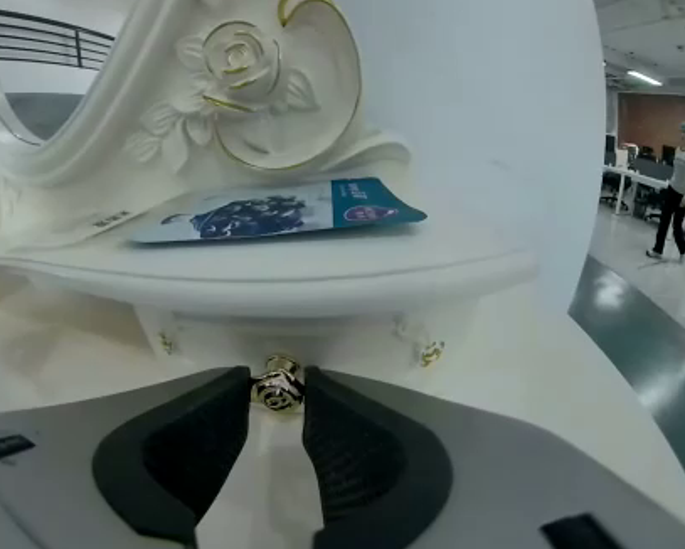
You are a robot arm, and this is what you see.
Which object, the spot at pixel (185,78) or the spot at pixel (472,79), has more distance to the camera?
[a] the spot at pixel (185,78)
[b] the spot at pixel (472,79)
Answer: b
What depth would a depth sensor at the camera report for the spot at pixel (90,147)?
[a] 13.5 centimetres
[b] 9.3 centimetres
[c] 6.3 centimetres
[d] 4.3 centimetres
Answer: a
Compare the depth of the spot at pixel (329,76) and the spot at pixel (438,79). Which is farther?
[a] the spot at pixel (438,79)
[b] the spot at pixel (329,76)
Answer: a
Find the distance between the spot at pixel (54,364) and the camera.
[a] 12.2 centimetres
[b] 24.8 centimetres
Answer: a
